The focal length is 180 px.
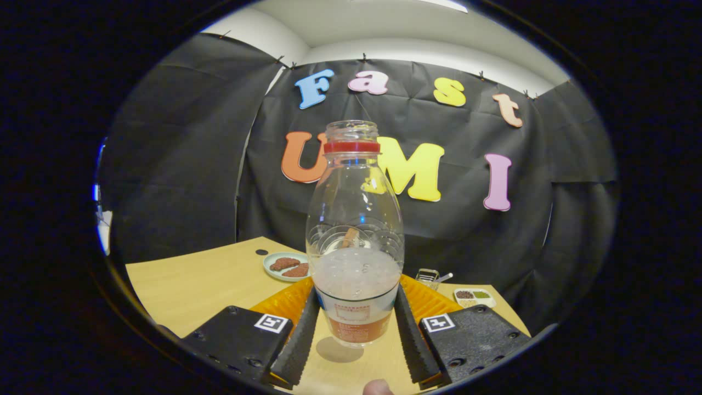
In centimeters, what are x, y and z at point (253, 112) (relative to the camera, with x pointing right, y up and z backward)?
(-72.3, 74.3, -94.5)

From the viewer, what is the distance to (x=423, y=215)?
0.70 meters

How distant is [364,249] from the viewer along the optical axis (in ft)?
0.31

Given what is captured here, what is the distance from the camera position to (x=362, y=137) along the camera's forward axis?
0.09m

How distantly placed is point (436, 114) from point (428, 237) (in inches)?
26.57

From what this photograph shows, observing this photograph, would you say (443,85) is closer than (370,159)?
No

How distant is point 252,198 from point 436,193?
3.281ft

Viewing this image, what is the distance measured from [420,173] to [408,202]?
5.93 inches

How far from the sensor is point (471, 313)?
0.203 feet

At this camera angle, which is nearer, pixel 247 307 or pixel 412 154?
pixel 247 307

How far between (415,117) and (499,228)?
0.72 metres

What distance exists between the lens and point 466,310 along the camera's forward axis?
0.07 meters

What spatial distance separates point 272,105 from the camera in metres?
0.97

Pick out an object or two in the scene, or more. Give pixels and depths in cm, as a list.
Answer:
- bottle (355, 241): 9.3 cm
- small plate (272, 270): 53.8 cm

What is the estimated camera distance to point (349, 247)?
0.09 metres

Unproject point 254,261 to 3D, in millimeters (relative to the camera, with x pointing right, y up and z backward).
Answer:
(-386, -249, -570)

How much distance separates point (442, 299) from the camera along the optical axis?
92 mm

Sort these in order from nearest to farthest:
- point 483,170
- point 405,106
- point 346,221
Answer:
point 346,221 < point 483,170 < point 405,106
